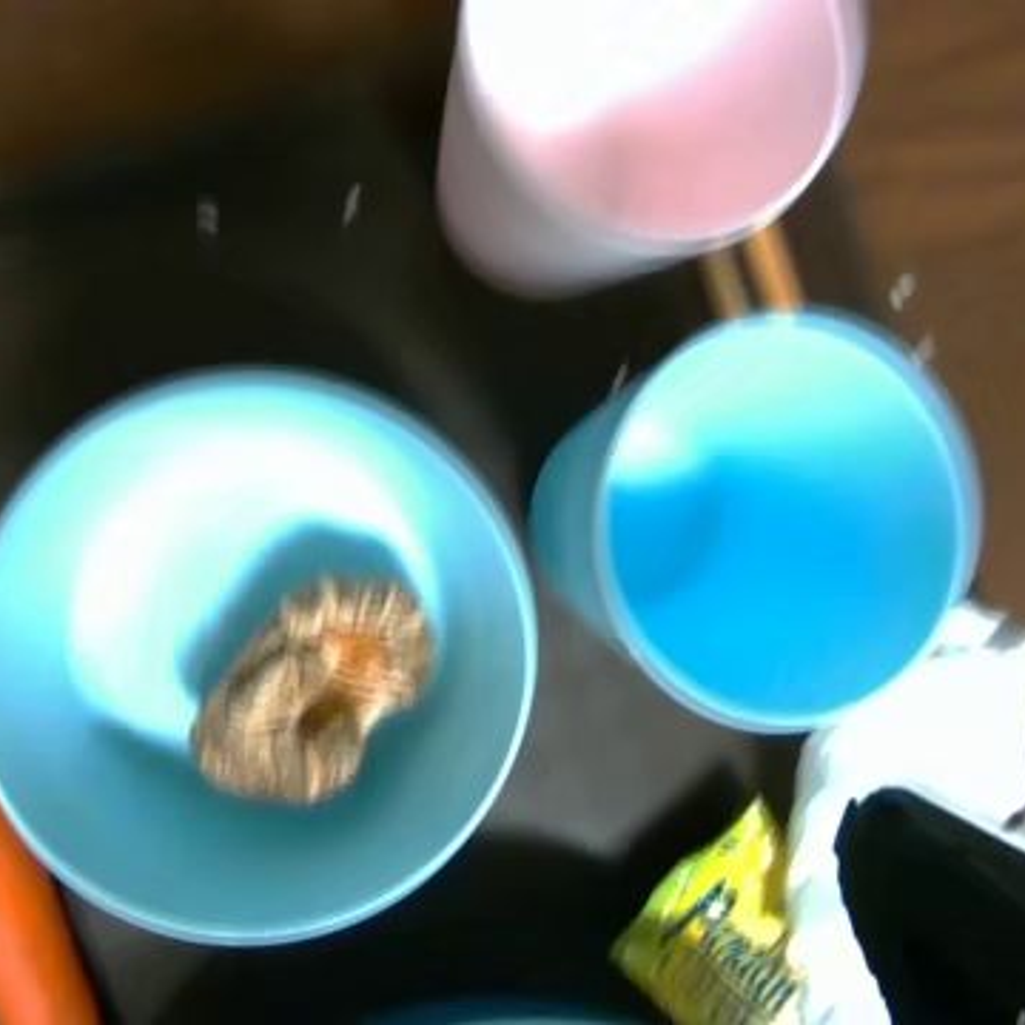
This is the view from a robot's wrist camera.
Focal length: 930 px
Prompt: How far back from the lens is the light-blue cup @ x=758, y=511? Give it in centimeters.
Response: Approximately 22.8 centimeters.

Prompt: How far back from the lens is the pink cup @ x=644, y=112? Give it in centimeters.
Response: Approximately 18.3 centimeters.

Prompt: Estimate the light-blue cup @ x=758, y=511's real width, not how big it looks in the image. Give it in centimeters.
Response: Approximately 7.9 centimeters.

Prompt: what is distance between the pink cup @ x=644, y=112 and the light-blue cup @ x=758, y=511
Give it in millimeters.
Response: Approximately 99 millimeters.

